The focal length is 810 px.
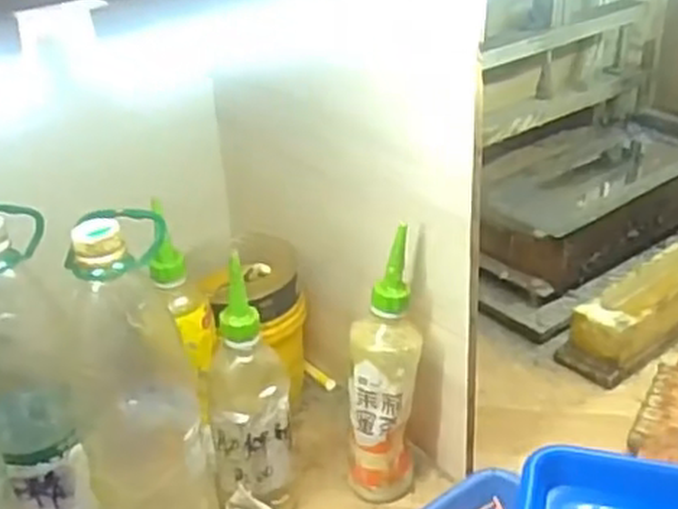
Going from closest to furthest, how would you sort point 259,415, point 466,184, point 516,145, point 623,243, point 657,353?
1. point 466,184
2. point 259,415
3. point 657,353
4. point 623,243
5. point 516,145

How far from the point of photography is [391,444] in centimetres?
71.5

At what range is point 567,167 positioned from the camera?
1.201 m

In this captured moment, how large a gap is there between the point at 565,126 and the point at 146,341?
0.900 m

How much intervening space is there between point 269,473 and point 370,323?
0.522 ft

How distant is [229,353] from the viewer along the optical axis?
0.653 m

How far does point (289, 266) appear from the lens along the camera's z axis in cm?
83.9

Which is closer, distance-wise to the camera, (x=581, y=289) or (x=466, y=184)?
(x=466, y=184)

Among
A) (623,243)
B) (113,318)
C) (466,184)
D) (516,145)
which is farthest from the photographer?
(516,145)

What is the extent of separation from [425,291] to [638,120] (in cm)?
68.5

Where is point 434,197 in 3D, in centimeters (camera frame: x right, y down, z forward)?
(7.4, -4.4, 62.6)

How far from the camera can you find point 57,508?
0.617m

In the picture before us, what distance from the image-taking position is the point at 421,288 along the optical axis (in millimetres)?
688

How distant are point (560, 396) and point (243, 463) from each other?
1.225 ft

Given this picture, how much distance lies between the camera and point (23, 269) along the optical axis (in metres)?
0.568

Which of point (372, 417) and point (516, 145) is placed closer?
point (372, 417)

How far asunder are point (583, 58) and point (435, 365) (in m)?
0.689

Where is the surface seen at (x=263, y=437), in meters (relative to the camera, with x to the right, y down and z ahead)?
(-0.063, 0.153, 0.675)

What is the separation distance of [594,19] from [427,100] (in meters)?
0.559

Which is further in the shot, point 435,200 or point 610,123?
point 610,123

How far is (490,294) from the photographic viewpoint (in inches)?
39.10

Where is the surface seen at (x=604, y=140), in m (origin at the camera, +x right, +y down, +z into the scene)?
(0.392, -0.167, 1.194)

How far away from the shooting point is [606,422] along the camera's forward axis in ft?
2.668
